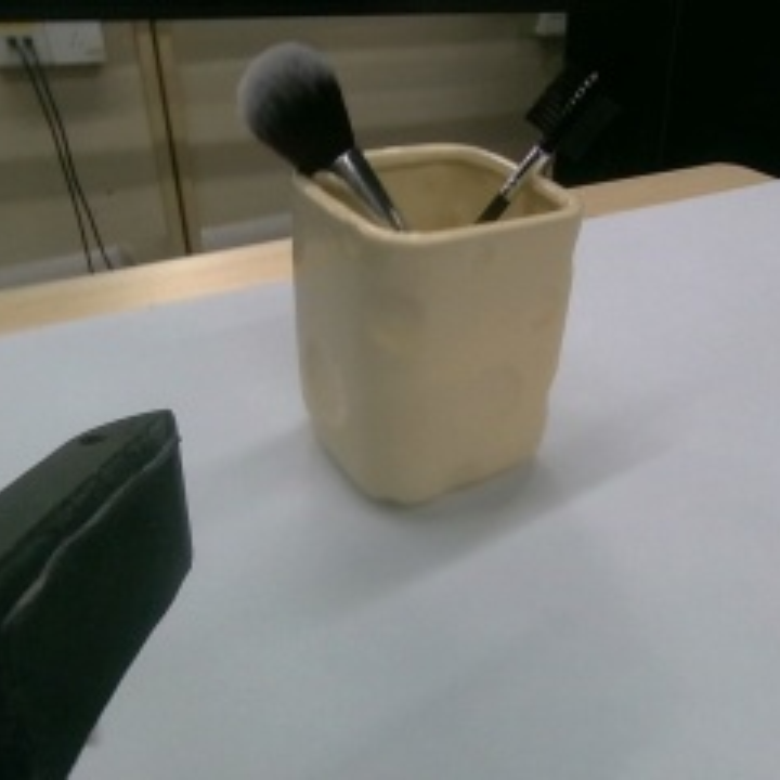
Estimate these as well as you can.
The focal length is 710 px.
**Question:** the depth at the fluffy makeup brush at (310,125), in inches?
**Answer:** About 8.7 inches.

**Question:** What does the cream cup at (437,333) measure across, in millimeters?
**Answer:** About 95 millimeters.

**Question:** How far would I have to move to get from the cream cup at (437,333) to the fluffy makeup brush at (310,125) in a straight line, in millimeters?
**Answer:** About 78 millimeters.

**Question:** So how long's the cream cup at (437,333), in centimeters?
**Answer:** About 13.4 centimeters.

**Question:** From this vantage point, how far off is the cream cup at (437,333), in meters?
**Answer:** About 0.217 meters.

